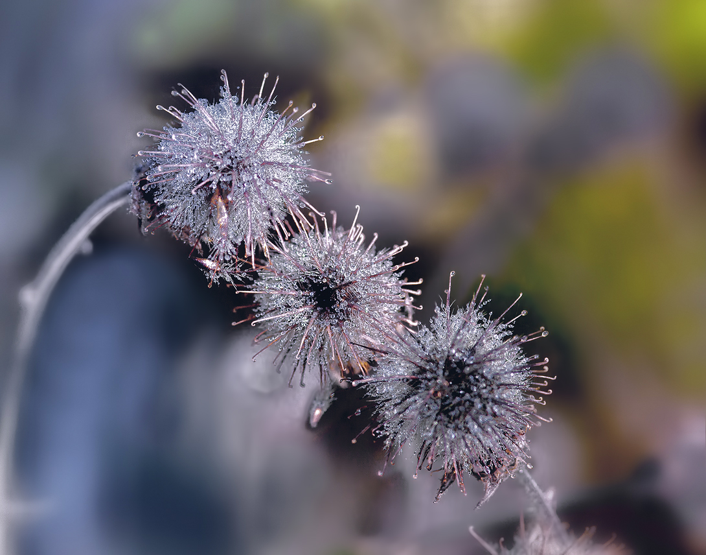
Along the viewing direction, how far away is the cluster of spines seen at (337, 290)?
[A] 3.4 inches [B] 1.6 inches [C] 0.8 inches [D] 0.4 inches
[B]
How far does the camera sit from the surface at (443, 192)?
[A] 1.1 inches [B] 2.1 inches [C] 4.0 inches
[B]
What depth does the camera see the dark center of seed head seen at (461, 385) at?
[A] 2.7 inches [B] 4.8 inches [C] 1.5 inches
[C]
How far is it from the dark center of seed head seen at (461, 385) over to the cluster of spines seen at (337, 290)?
0.5 inches.
What is the distance between the camera and the surface at (620, 288)?
[A] 4.5 inches [B] 9.5 inches [C] 2.1 inches [D] 1.0 inches
[C]
What is the depth value of the surface at (247, 225)?
[A] 0.8 inches [B] 1.6 inches
[B]
